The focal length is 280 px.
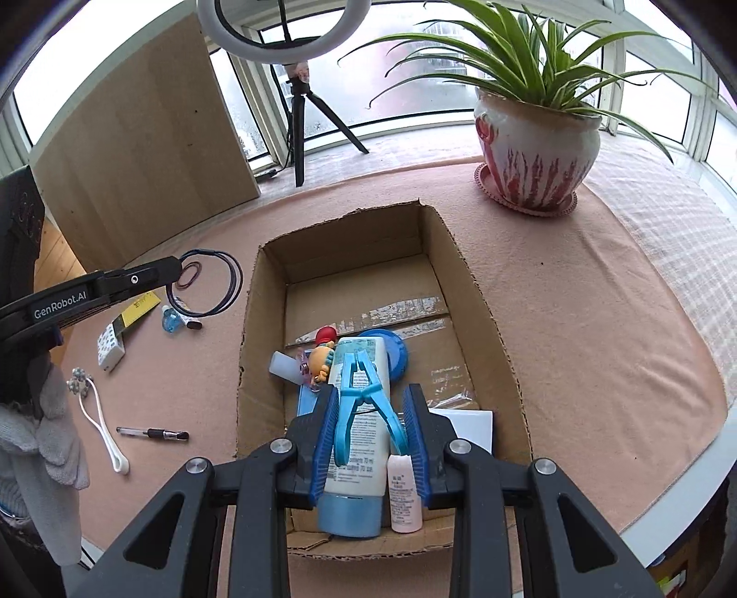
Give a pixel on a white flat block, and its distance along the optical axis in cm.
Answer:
(465, 426), 16.4 cm

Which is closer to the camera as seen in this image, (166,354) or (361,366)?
(361,366)

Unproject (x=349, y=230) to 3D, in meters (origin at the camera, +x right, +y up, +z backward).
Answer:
(-0.019, 0.084, -0.258)

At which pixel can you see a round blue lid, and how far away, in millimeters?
(396,352), 218 millimeters

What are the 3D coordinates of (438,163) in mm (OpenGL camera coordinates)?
(109, 248, -393)

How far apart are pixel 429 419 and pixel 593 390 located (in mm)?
192

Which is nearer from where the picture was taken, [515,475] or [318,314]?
[515,475]

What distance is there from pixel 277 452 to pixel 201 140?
1.684ft

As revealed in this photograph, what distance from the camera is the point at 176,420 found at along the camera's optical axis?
0.784ft

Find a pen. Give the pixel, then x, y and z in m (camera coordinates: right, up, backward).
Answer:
[155,434], at (-0.232, -0.124, -0.224)

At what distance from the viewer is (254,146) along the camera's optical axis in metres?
0.500

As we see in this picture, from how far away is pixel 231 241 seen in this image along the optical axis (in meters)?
0.384

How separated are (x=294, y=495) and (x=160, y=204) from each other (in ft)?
1.919

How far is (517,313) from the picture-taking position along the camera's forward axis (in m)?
0.234

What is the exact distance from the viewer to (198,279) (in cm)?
35.4

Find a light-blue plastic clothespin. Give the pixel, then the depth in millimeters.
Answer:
[364,392], 117 millimeters

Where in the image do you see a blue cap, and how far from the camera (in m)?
(351, 517), 0.142 m

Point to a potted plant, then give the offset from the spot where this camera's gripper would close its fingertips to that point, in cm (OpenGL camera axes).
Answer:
(537,152), offset (16.8, 20.5, -8.4)

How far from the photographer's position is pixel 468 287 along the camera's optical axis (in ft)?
0.637

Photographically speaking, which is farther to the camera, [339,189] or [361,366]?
[339,189]

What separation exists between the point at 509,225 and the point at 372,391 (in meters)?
0.281

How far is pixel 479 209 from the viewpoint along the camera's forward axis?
1.043 ft

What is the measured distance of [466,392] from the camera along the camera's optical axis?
0.664ft
